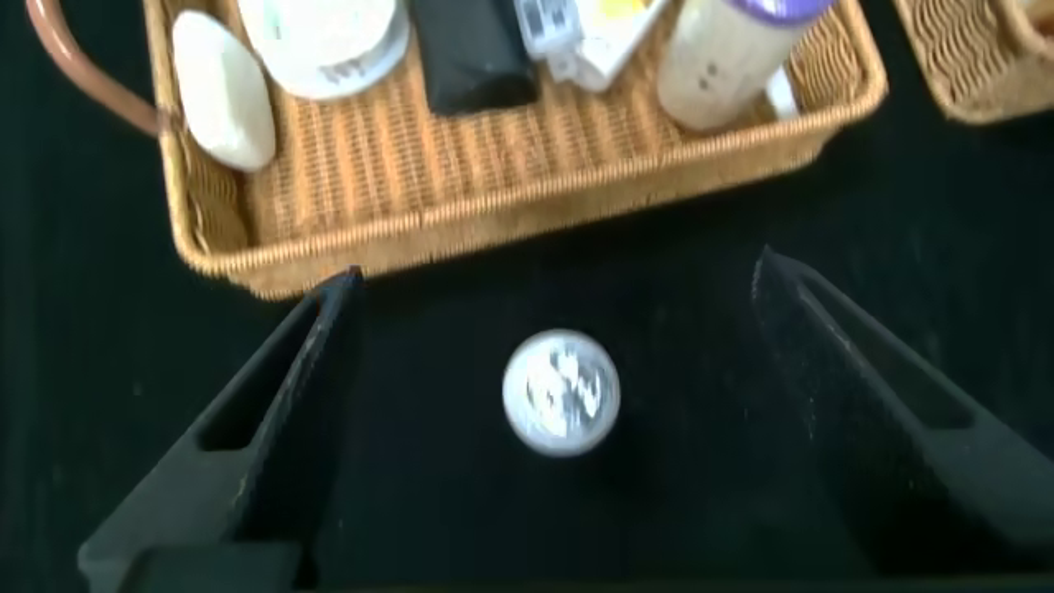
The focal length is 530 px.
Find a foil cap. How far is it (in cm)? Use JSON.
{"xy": [562, 391], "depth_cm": 18.7}
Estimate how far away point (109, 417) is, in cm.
32.5
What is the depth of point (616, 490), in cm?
30.9
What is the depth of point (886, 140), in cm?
35.5
